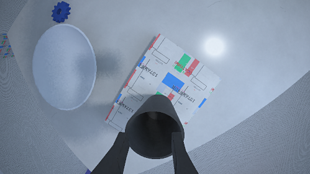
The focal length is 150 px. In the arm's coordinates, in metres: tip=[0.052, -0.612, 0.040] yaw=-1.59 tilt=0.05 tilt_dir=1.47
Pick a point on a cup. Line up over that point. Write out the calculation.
Cup: at (153, 127)
Where the gripper would land: (156, 103)
Error right in the picture ≈ -0.004 m
Error up in the picture ≈ -0.030 m
Picture right, in the arm's axes = (cos(yaw), sin(yaw)) = (cos(-1.59), sin(-1.59)) = (-0.019, -1.000)
Picture up, in the arm's axes = (-sin(yaw), cos(yaw)) = (1.000, -0.019)
Move = error right · picture right + error up · picture up = -0.004 · (-0.019, -1.000) + (-0.030) · (1.000, -0.019) = (-0.030, 0.005) m
Target = tip + move = (0.052, -0.612) + (-0.030, 0.005) = (0.022, -0.607) m
Distance to move = √((-0.030)² + 0.005²) = 0.030 m
Lined up before the move (within 0.02 m)? 0.030 ≥ 0.02, so no
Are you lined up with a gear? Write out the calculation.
Gear: at (58, 10)
Where the gripper would land: (156, 103)
Error right in the picture ≈ -0.193 m
Error up in the picture ≈ 0.179 m
Picture right, in the arm's axes = (cos(yaw), sin(yaw)) = (cos(-1.59), sin(-1.59)) = (-0.019, -1.000)
Picture up, in the arm's axes = (-sin(yaw), cos(yaw)) = (1.000, -0.019)
Move = error right · picture right + error up · picture up = -0.193 · (-0.019, -1.000) + 0.179 · (1.000, -0.019) = (0.183, 0.190) m
Target = tip + move = (0.052, -0.612) + (0.183, 0.190) = (0.235, -0.422) m
Distance to move = √(0.183² + 0.190²) = 0.264 m
Lined up (within 0.02 m)? 0.264 ≥ 0.02, so no
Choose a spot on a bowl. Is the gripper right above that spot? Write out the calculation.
Bowl: at (64, 67)
Where the gripper would land: (156, 103)
Error right in the picture ≈ -0.183 m
Error up in the picture ≈ 0.063 m
Picture right, in the arm's axes = (cos(yaw), sin(yaw)) = (cos(-1.59), sin(-1.59)) = (-0.019, -1.000)
Picture up, in the arm's axes = (-sin(yaw), cos(yaw)) = (1.000, -0.019)
Move = error right · picture right + error up · picture up = -0.183 · (-0.019, -1.000) + 0.063 · (1.000, -0.019) = (0.066, 0.182) m
Target = tip + move = (0.052, -0.612) + (0.066, 0.182) = (0.118, -0.430) m
Distance to move = √(0.066² + 0.182²) = 0.194 m
Lined up (within 0.02 m)? 0.194 ≥ 0.02, so no
